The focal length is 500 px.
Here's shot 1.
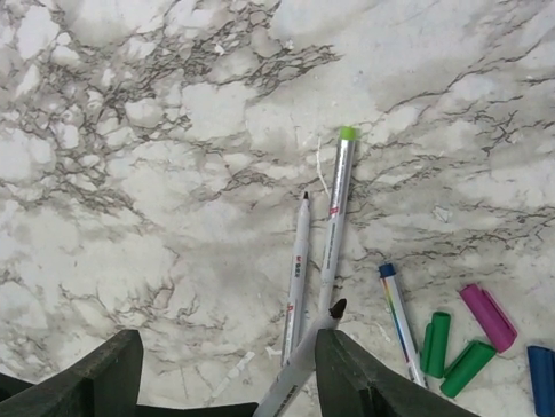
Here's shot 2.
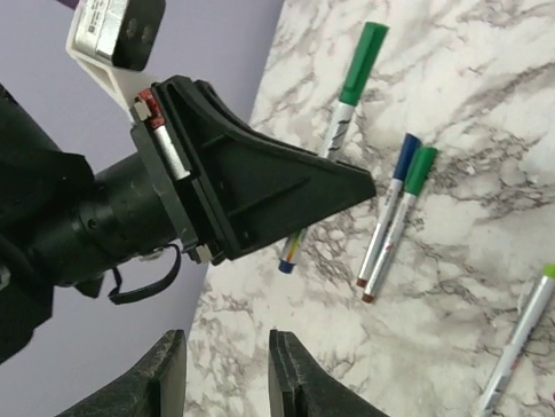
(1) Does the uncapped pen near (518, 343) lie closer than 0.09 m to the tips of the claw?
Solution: nope
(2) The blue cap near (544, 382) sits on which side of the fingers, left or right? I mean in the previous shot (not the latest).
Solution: right
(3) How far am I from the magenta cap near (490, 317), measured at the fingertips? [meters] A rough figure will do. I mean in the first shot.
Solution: 0.20
